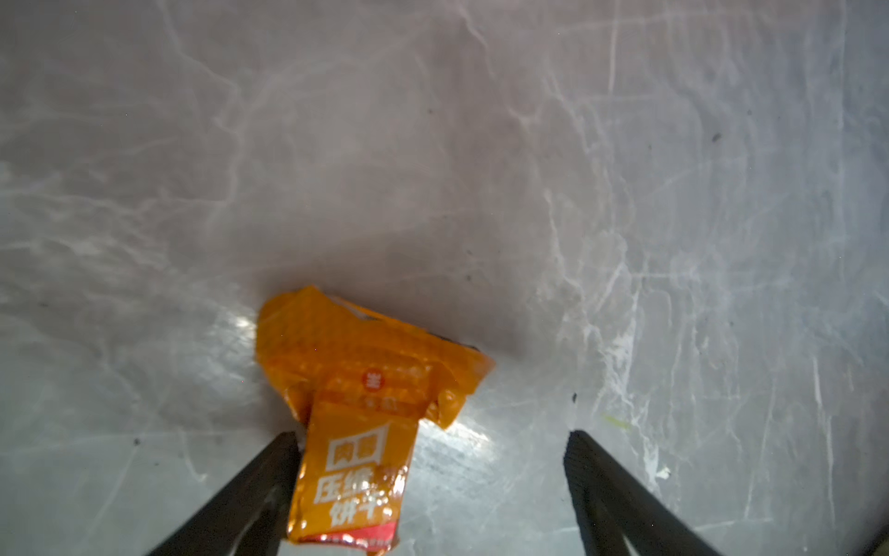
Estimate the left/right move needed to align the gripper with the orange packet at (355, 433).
Approximately 2.0 centimetres left.
